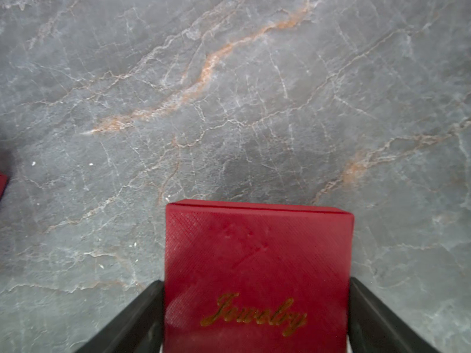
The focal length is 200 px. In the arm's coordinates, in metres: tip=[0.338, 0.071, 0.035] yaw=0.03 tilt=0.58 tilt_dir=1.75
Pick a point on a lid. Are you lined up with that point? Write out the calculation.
Lid: pixel (258, 260)
Spot straight below the gripper: (256, 288)
Offset right in the picture ~ 0.001 m
Offset up in the picture ~ 0.016 m
Picture right, in the arm's axes = (cos(yaw), sin(yaw)) = (cos(0.03), sin(0.03)) = (1.000, 0.030)
Picture up, in the arm's axes = (-sin(yaw), cos(yaw)) = (-0.030, 1.000)
Move = offset right * picture right + offset up * picture up = 0.001 * (1.000, 0.030) + 0.016 * (-0.030, 1.000) = (0.001, 0.016) m
New position = tip + move = (0.338, 0.071) + (0.001, 0.016) = (0.339, 0.087) m
Distance to move = sqrt(0.001**2 + 0.016**2) = 0.016 m
Lined up (within 0.02 m)? 0.016 < 0.02, so yes
